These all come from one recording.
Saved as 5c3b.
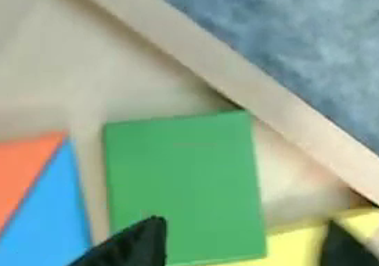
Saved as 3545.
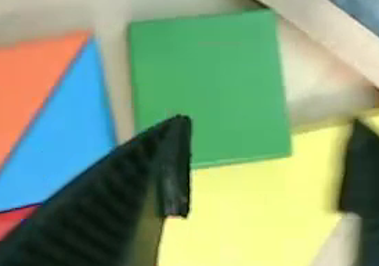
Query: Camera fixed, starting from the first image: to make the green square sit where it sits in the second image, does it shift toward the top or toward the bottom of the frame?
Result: Toward the top
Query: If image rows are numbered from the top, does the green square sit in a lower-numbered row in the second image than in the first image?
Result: Yes
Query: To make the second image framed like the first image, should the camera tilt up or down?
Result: Up
